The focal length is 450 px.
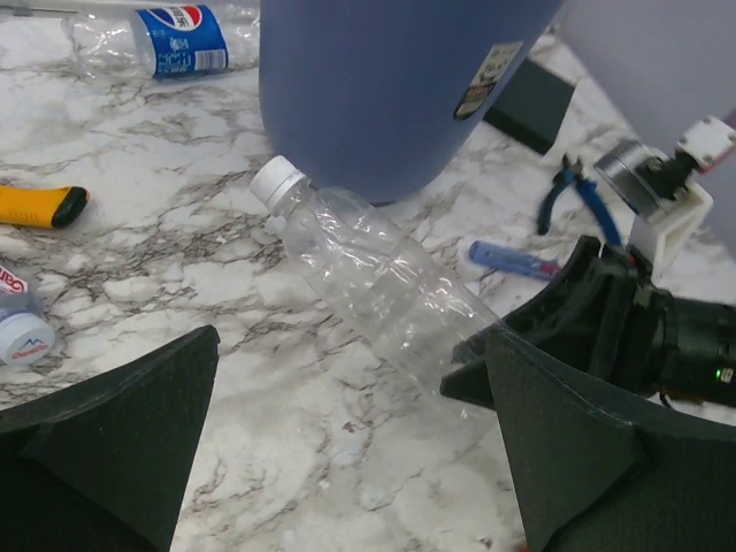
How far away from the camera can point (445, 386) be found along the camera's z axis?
0.945 feet

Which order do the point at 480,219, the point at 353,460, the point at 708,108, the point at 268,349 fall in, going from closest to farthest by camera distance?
1. the point at 353,460
2. the point at 268,349
3. the point at 480,219
4. the point at 708,108

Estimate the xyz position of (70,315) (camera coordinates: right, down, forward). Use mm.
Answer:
(-226, 25, 334)

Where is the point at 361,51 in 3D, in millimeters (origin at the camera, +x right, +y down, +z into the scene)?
(-7, -149, 290)

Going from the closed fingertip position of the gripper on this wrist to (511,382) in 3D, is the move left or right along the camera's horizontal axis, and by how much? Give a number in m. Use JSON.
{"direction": "right", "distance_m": 0.045}

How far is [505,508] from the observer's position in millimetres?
358

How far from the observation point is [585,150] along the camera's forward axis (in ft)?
2.072

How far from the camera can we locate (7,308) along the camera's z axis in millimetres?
290

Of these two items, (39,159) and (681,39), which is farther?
(681,39)

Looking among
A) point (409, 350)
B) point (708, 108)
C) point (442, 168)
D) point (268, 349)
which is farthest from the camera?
point (708, 108)

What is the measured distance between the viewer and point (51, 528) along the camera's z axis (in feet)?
0.238

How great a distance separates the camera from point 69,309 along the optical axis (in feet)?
1.102

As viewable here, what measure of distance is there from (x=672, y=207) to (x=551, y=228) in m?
0.313

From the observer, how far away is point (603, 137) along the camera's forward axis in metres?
0.661

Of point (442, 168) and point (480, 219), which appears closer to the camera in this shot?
point (442, 168)

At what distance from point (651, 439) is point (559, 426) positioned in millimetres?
31

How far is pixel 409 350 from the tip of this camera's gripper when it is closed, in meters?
0.144

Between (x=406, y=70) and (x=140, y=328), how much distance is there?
27.1 cm

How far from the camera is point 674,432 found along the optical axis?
6.5cm

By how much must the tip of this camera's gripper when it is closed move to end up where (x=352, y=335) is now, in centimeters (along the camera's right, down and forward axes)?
(-1.0, 2.8, 24.4)

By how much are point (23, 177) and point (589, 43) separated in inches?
33.26

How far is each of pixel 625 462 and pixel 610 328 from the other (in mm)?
177

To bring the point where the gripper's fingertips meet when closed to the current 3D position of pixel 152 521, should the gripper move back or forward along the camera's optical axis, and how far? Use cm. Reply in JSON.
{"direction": "back", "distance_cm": 4.5}

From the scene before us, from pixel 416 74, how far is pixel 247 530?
0.326 m

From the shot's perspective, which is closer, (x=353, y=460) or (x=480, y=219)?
(x=353, y=460)

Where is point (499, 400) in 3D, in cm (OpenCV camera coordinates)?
(3.8, 3.6, 13.4)

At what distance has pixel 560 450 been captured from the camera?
0.092m
